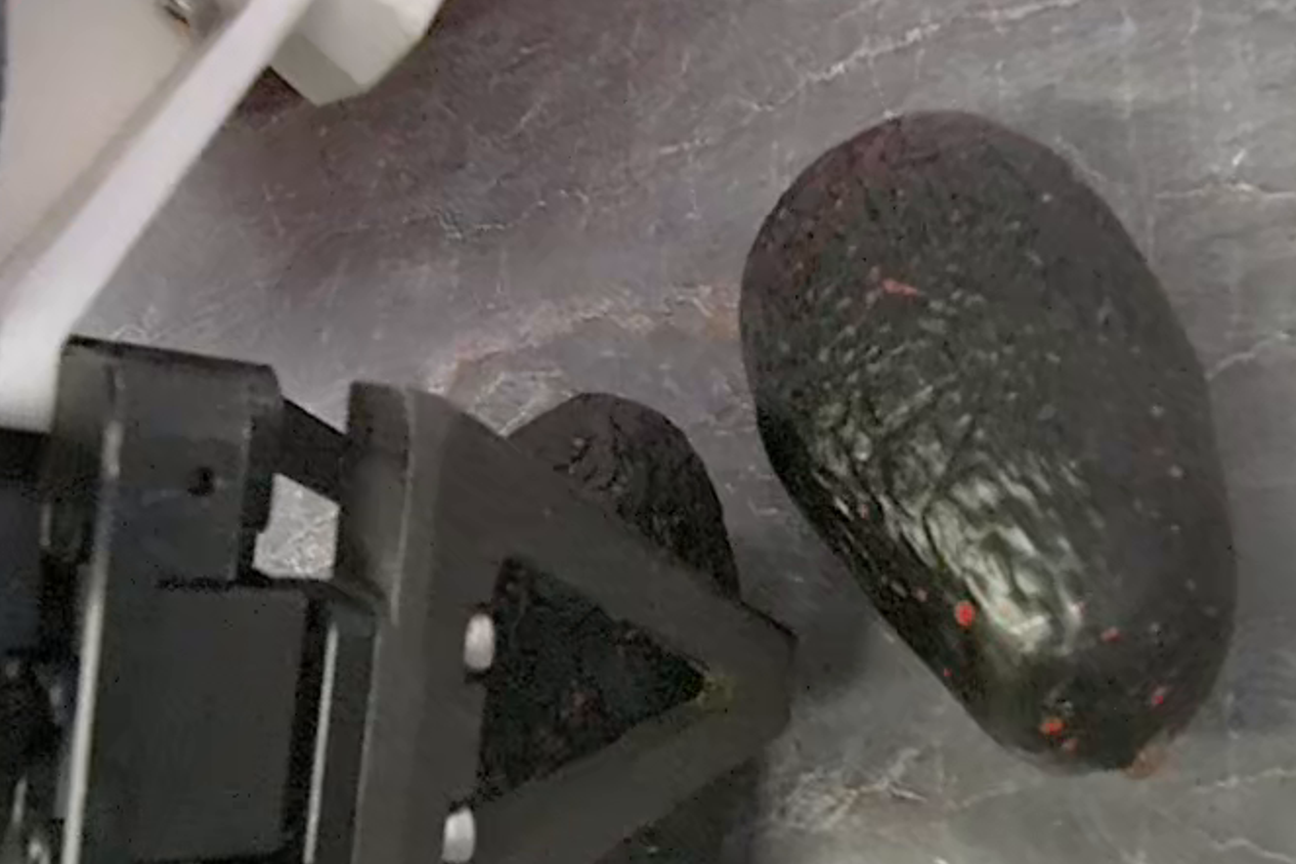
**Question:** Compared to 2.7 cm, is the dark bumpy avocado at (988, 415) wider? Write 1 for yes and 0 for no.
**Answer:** 1

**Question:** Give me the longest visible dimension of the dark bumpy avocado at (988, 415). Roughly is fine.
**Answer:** 8 cm

